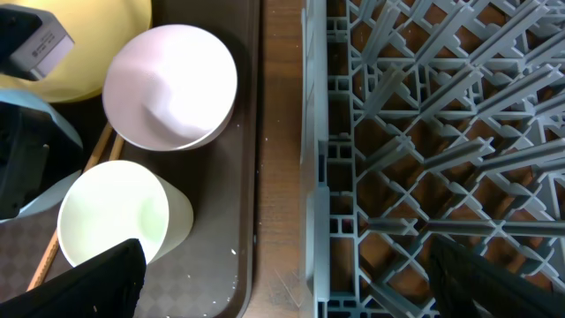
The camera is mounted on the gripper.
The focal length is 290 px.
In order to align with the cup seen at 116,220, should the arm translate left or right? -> left
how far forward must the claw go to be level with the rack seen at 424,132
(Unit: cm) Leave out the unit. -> 18.9
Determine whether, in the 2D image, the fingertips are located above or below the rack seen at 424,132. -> below
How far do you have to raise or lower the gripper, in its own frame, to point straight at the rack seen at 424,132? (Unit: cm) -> down 2.1
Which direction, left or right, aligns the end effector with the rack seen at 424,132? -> right
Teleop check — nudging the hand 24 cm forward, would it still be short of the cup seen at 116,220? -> nope
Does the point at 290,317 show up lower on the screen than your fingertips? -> yep
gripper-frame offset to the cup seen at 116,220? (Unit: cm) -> left 12.9 / down 6.6 / forward 11.0
